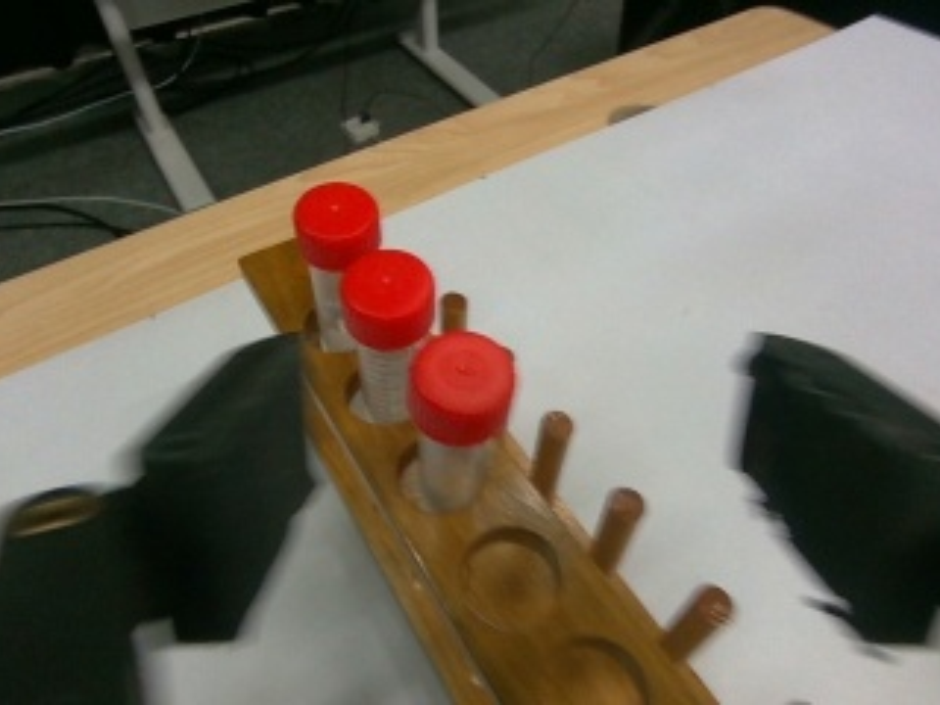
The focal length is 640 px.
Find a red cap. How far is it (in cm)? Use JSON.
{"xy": [459, 389], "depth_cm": 11.9}
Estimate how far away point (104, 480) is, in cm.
25.5
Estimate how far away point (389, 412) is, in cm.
16.5
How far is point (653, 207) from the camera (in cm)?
36.5
